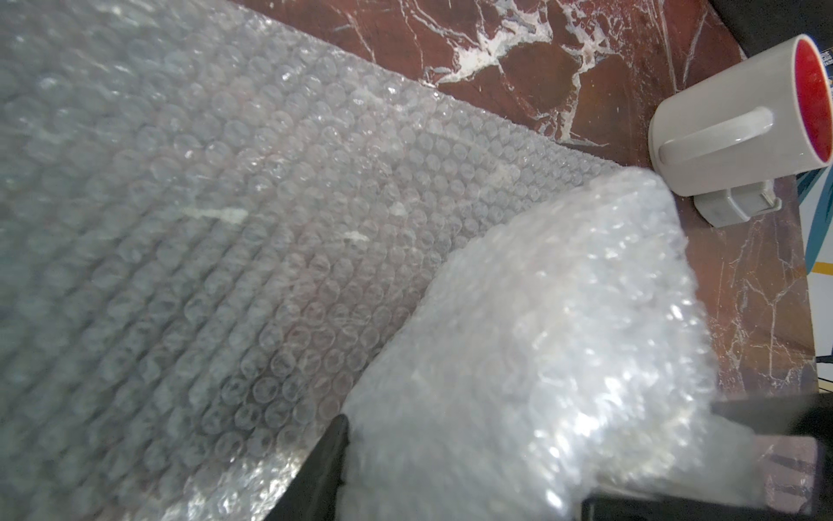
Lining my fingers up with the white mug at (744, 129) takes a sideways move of 21 cm right.
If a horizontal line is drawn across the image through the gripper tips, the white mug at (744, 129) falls above it.
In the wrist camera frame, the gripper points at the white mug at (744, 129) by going up.
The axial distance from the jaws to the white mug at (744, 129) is 14 cm.
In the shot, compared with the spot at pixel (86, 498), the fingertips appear higher.
